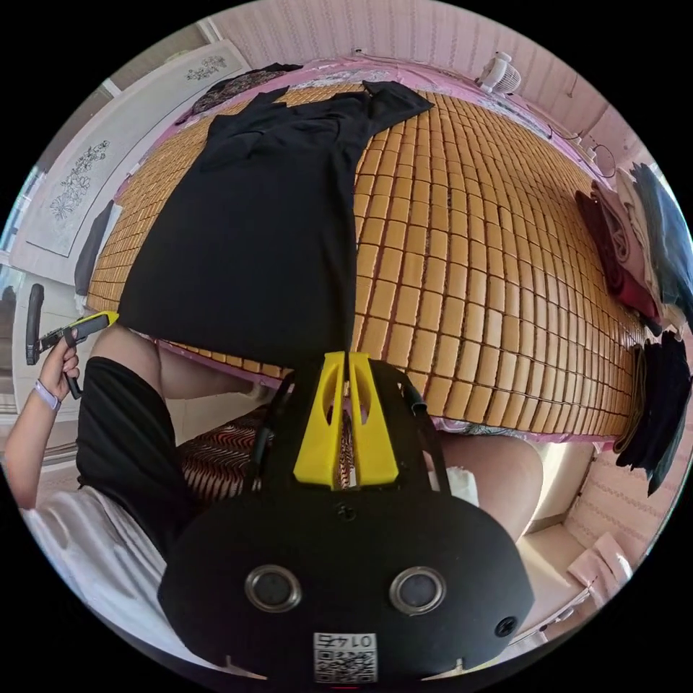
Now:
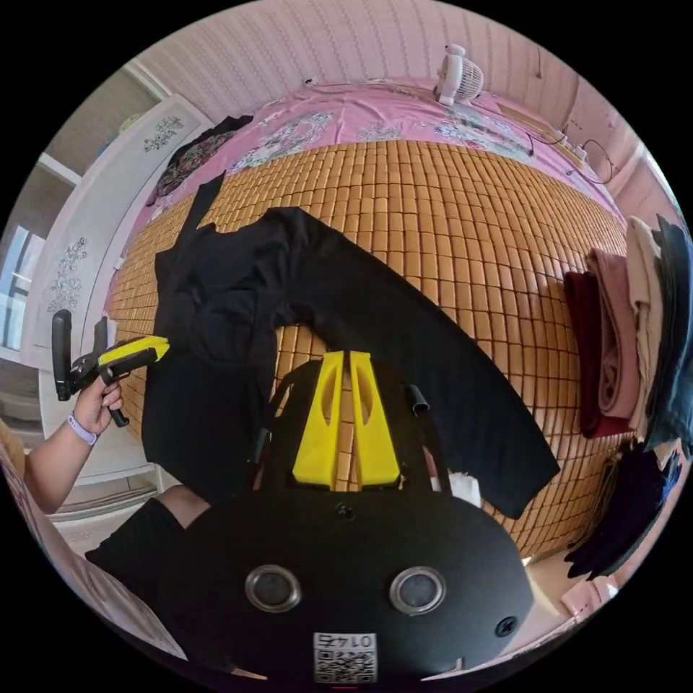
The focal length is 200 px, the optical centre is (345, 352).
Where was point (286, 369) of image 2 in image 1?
[365, 178]
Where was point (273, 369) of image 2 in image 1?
[349, 174]
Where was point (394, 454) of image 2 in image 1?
on the gripper
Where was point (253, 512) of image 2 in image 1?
on the gripper
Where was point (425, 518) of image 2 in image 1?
on the gripper
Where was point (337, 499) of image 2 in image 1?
on the gripper
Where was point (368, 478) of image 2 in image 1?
on the gripper
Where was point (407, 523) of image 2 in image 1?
on the gripper
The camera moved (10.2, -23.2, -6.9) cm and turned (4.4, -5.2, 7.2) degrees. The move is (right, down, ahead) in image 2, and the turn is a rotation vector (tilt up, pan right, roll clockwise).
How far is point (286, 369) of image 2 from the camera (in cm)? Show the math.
Match in image 1: (365, 178)
Lens distortion: too large to triangulate
Depth ~ 28.1 cm
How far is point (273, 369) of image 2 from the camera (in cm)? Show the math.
Match in image 1: (349, 174)
Lens distortion: too large to triangulate
Depth ~ 27.9 cm
